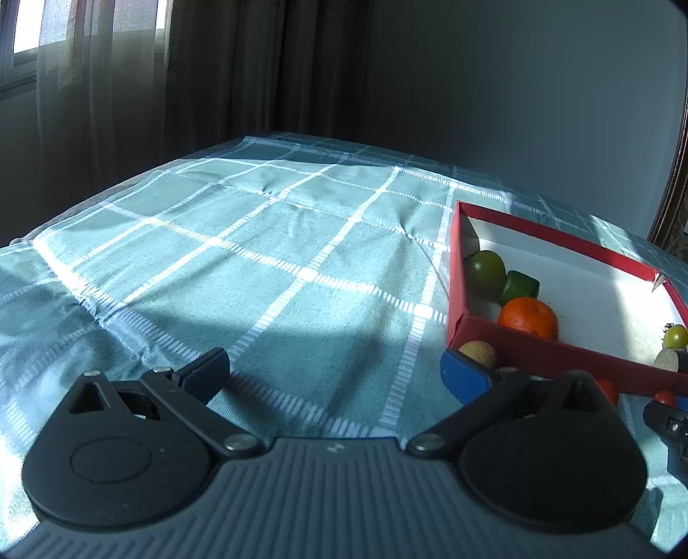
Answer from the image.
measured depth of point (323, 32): 0.928 m
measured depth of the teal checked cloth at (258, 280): 0.224 m
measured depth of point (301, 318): 0.198 m
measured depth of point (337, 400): 0.150 m
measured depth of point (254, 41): 0.671 m
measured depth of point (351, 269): 0.248 m
